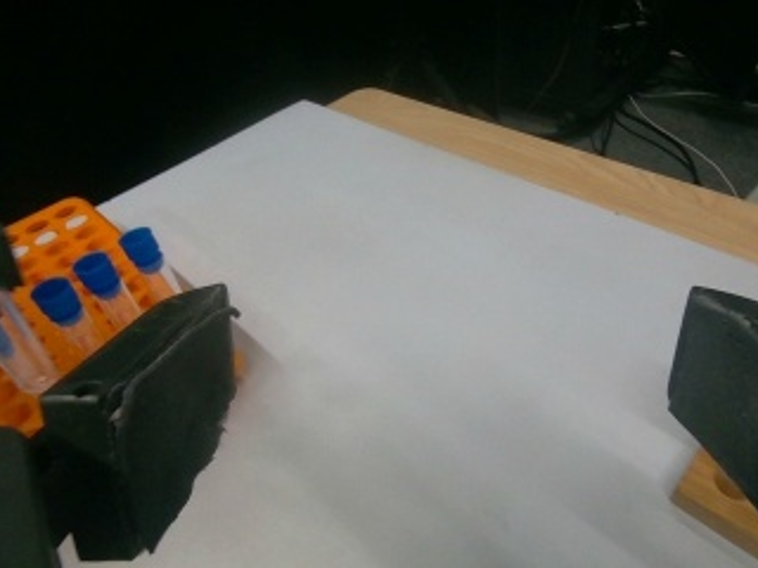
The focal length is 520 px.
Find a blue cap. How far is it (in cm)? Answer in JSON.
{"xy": [53, 294], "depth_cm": 22.2}
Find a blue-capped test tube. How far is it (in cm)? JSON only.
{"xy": [95, 268], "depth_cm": 23.3}
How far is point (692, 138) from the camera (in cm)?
160.9
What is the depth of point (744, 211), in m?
0.407
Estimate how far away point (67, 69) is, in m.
0.889
